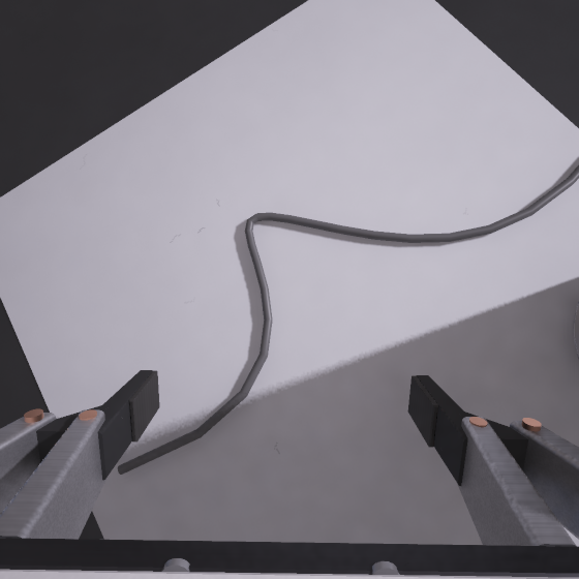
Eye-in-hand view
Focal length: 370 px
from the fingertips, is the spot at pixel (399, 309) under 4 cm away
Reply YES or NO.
NO
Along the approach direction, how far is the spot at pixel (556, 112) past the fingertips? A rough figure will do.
6 cm
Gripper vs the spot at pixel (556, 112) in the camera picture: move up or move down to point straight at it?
up
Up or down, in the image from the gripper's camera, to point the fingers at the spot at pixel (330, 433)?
down
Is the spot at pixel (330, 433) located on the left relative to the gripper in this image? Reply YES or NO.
NO
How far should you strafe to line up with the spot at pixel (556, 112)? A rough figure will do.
right by 13 cm
